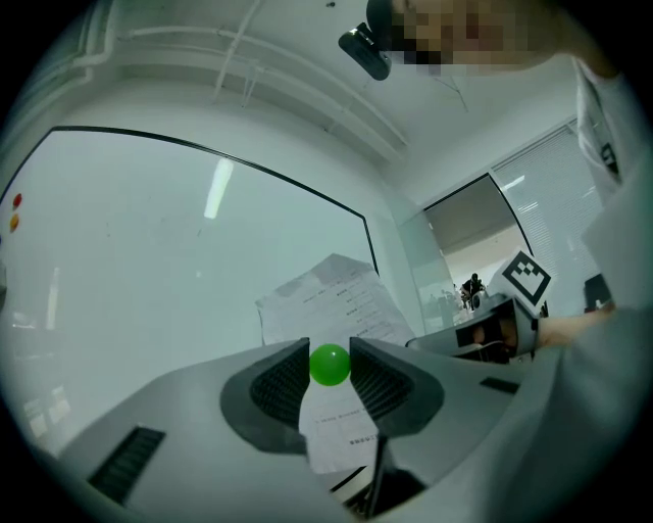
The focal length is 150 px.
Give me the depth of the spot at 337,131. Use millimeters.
1696 mm

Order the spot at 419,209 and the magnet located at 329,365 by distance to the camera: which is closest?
The magnet located at 329,365

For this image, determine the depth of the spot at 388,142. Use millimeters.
1832 mm

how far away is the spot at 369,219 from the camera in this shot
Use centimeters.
129.3 cm

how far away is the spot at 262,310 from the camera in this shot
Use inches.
10.0 in

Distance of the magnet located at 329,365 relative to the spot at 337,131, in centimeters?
241.8 cm

